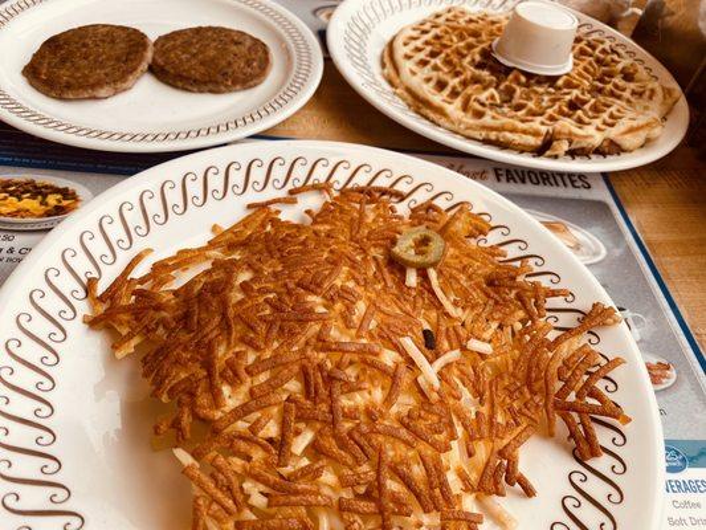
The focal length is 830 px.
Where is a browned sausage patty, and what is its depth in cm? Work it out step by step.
Position in the image: (89, 61)
Opposite edges: (24, 74), (151, 49)
Size in pixels = √((151 - 24)² + (74 - 49)²) = 129 px
True size ≈ 7.7 cm
Depth = focal length · true size / size in pixels = 830 · 7.7 / 129 = 49.5 cm
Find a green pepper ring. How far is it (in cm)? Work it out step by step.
Position in the image: (419, 248)
Opposite edges: (392, 252), (445, 244)
Size in pixels = √((445 - 392)² + (252 - 244)²) = 54 px
True size ≈ 2.5 cm
Depth = focal length · true size / size in pixels = 830 · 2.5 / 54 = 38.4 cm
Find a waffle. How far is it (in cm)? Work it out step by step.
Position in the image: (523, 98)
Opposite edges: (383, 58), (661, 119)
Size in pixels = √((661 - 383)² + (119 - 58)²) = 285 px
True size ≈ 18.6 cm
Depth = focal length · true size / size in pixels = 830 · 18.6 / 285 = 54.2 cm
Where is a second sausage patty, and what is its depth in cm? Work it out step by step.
Position in the image: (211, 60)
Opposite edges: (152, 58), (269, 61)
Size in pixels = √((269 - 152)² + (61 - 58)²) = 117 px
True size ≈ 7.3 cm
Depth = focal length · true size / size in pixels = 830 · 7.3 / 117 = 51.8 cm
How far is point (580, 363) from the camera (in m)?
0.36
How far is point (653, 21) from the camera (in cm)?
62.2
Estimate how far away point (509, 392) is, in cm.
36.1
